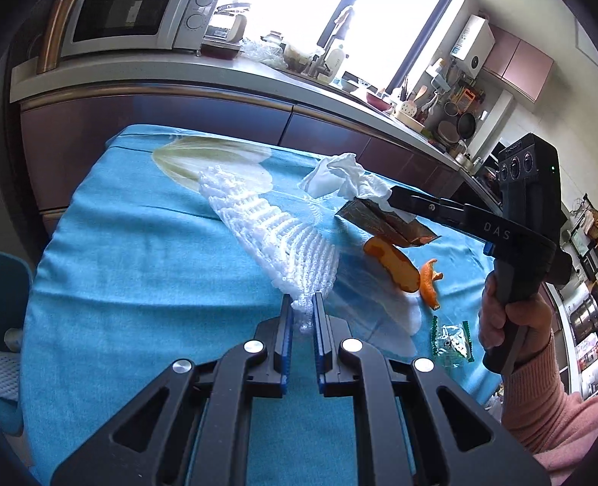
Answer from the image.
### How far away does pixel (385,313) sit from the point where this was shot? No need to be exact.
0.22 m.

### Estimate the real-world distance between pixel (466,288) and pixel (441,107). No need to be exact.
1.90 m.

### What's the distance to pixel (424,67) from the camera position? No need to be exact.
1.16 m.

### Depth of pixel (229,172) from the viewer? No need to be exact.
0.27 m.

